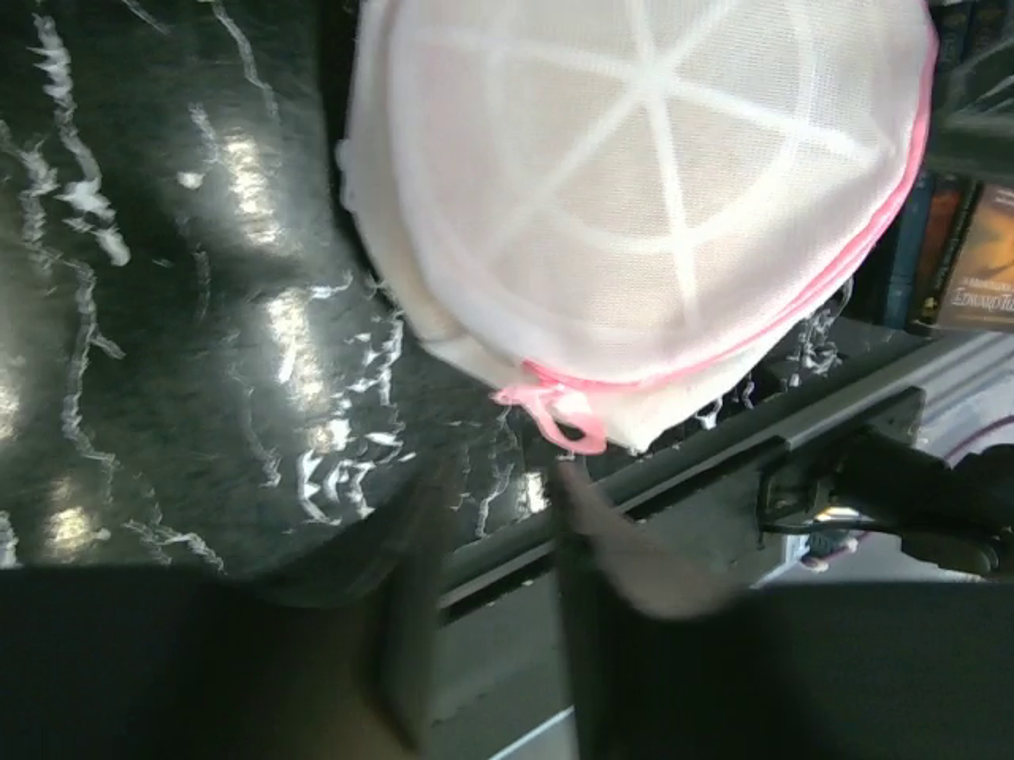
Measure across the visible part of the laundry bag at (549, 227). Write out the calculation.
Actual size: about 17.4 cm
Edge pixels: (358, 227), (886, 227)
Size in the image = 886 - 358 = 528 px
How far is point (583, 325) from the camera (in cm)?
18.3
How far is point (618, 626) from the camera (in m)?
0.055
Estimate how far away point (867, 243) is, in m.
0.181
